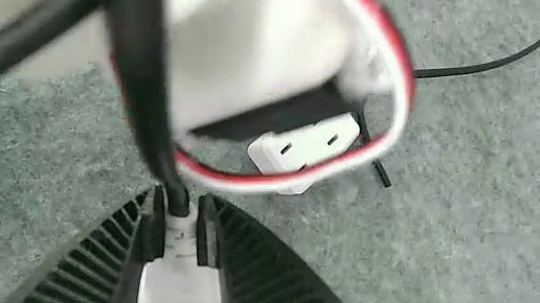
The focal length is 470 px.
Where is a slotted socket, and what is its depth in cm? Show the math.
Pixel: (305, 149)
Edge pixels: (253, 159), (358, 133)
Size in pixels = √((358 - 253)² + (159 - 133)²) = 108 px
Physical size ≈ 5.2 cm
Depth = focal length × physical size / size in pixels = 470 × 5.2 / 108 = 22.6 cm
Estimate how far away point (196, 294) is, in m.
0.14
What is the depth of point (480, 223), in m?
0.25
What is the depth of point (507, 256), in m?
0.25
